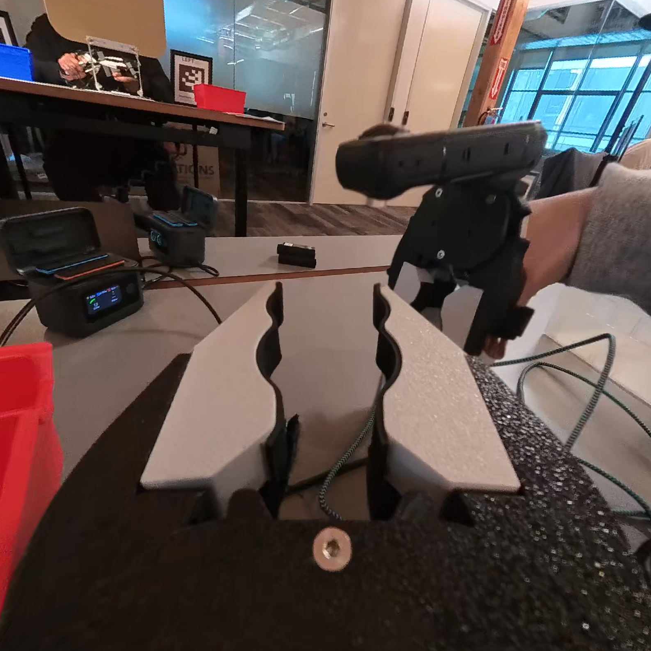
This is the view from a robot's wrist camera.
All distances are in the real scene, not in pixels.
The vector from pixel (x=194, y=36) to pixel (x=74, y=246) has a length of 3.721 meters.
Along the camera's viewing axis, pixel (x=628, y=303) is 0.323 meters out.
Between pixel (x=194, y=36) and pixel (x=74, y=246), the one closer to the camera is pixel (x=74, y=246).
